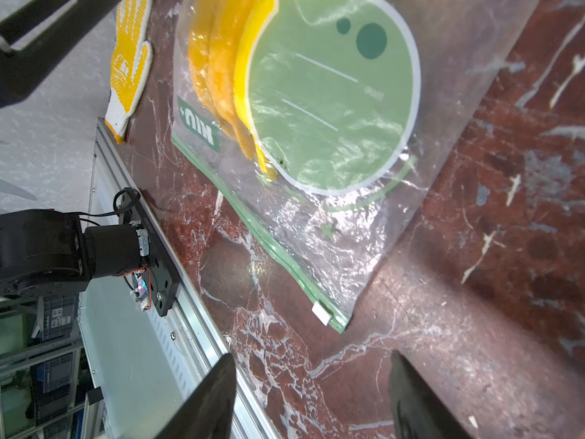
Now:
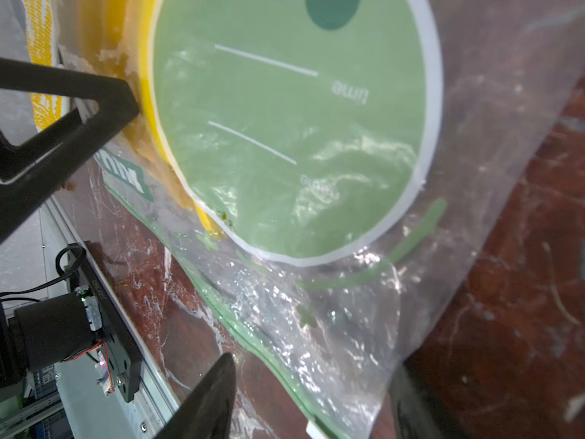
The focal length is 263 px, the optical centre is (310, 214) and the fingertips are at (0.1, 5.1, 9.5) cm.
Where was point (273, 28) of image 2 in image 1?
[335, 51]
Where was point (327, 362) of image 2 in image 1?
[335, 261]
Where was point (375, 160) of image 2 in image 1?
[382, 132]
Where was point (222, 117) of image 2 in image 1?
[292, 97]
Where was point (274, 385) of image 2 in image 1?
[292, 286]
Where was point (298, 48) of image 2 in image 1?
[348, 65]
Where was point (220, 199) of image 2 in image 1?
[281, 150]
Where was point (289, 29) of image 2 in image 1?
[344, 53]
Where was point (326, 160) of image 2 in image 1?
[355, 129]
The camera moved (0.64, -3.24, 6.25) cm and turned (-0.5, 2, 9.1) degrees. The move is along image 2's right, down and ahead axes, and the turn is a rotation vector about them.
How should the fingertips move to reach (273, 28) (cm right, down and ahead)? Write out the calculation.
Same point in image 1: (335, 51)
Lens distortion: small, but non-square pixels can throw off triangulation
Depth by eye ≈ 8.4 cm
Right of the camera ≈ -1.2 cm
Down from the camera ≈ -5.6 cm
From the fingertips = (right, down, depth) - fingertips = (-1.2, -5.6, 8.4) - (0.1, 5.1, 9.5) = (-1.3, -10.7, -1.1) cm
Between the fingers? no
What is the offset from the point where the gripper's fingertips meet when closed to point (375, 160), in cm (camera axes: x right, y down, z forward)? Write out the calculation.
Same point in image 1: (382, 132)
Lens distortion: small, but non-square pixels can throw off triangulation
Depth by eye ≈ 7.7 cm
Right of the camera = (x - centre x) · depth / focal length = (375 - 310) · 7.7 / 263 = 1.9 cm
Down from the camera = (y - centre y) · depth / focal length = (160 - 214) · 7.7 / 263 = -1.6 cm
From the fingertips = (right, down, depth) - fingertips = (1.9, -1.6, 7.7) - (0.1, 5.1, 9.5) = (1.8, -6.7, -1.8) cm
Between the fingers? no
